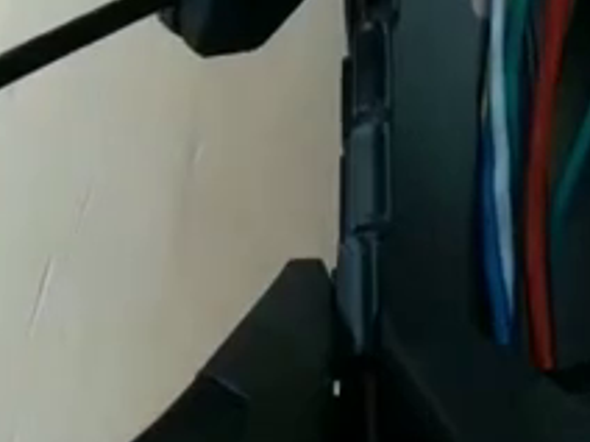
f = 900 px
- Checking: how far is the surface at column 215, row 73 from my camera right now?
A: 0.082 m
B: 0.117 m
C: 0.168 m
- C
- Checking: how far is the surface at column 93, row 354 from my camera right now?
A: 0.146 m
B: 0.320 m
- A
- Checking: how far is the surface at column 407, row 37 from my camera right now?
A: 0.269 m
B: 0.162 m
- B
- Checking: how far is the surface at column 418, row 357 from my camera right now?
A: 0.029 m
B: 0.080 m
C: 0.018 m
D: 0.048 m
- B
